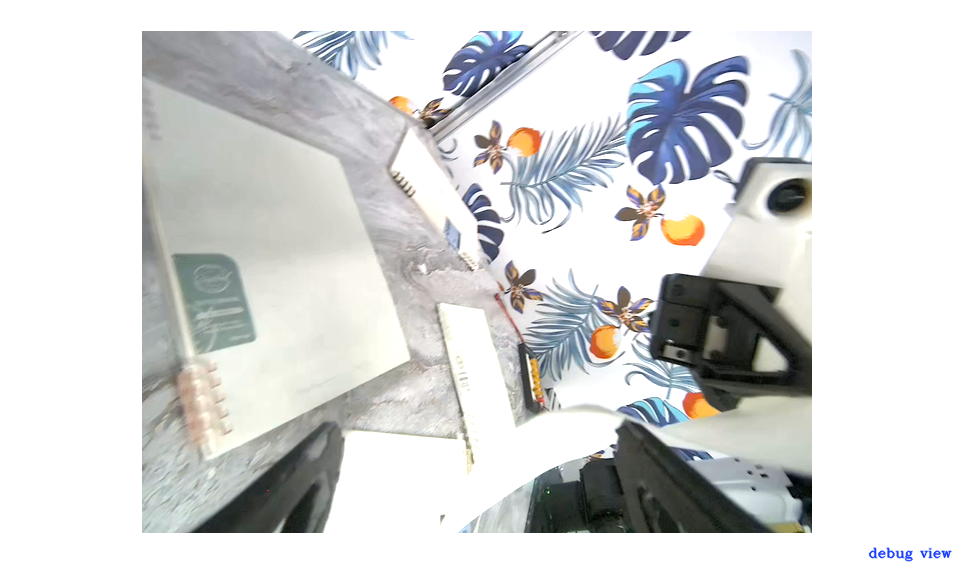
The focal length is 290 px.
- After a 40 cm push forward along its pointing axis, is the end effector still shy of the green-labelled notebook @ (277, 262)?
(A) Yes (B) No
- B
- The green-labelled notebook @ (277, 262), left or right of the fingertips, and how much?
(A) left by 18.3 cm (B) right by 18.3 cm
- A
